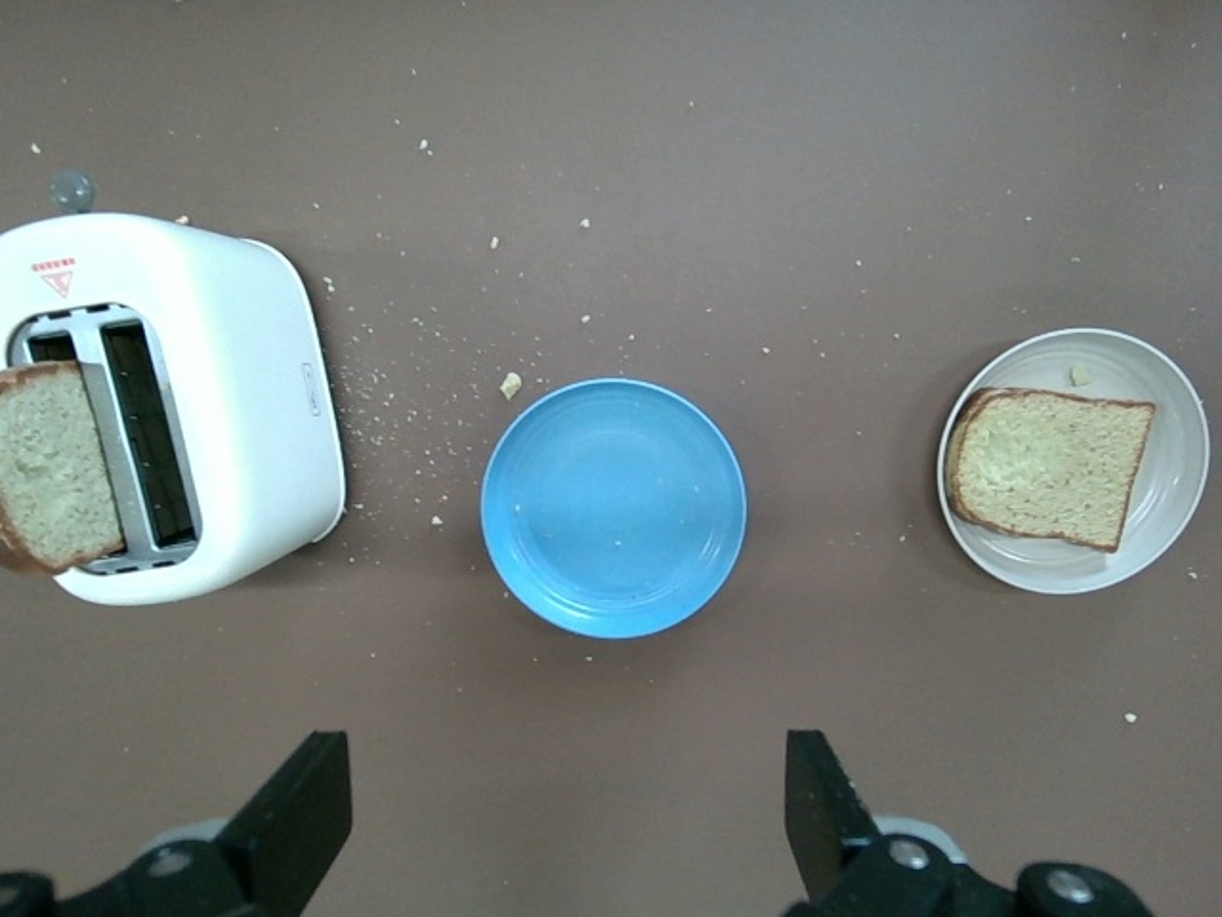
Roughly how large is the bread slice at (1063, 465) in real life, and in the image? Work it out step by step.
Physical span ~ 13.7 cm
Edge pixels: (950, 445), (1134, 478)
Span in the image = sqrt((1134 - 950)**2 + (478 - 445)**2) = 187 px
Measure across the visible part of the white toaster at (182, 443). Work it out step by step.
Physical span ~ 21.2 cm
Edge pixels: (125, 214), (218, 586)
Span in the image = sqrt((218 - 125)**2 + (586 - 214)**2) = 383 px
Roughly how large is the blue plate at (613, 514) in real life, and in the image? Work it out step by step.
Physical span ~ 19.7 cm
Edge pixels: (482, 508), (745, 508)
Span in the image = 745 - 482 = 263 px
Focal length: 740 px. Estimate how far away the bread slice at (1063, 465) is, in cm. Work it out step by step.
Depth = focal length * physical span / span in the image = 740 * 13.7 / 187 = 54.2 cm
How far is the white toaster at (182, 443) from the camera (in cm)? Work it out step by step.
Depth = focal length * physical span / span in the image = 740 * 21.2 / 383 = 41.0 cm
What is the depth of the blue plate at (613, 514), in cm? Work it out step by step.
Depth = focal length * physical span / span in the image = 740 * 19.7 / 263 = 55.4 cm
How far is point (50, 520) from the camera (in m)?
0.378
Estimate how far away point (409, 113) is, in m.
0.533
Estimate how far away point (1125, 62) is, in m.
0.517
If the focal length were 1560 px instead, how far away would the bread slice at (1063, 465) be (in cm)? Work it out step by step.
Depth = focal length * physical span / span in the image = 1560 * 13.7 / 187 = 114.3 cm
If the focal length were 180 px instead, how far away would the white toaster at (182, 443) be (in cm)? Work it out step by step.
Depth = focal length * physical span / span in the image = 180 * 21.2 / 383 = 10.0 cm
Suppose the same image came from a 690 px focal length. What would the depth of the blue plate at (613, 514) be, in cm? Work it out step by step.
Depth = focal length * physical span / span in the image = 690 * 19.7 / 263 = 51.7 cm
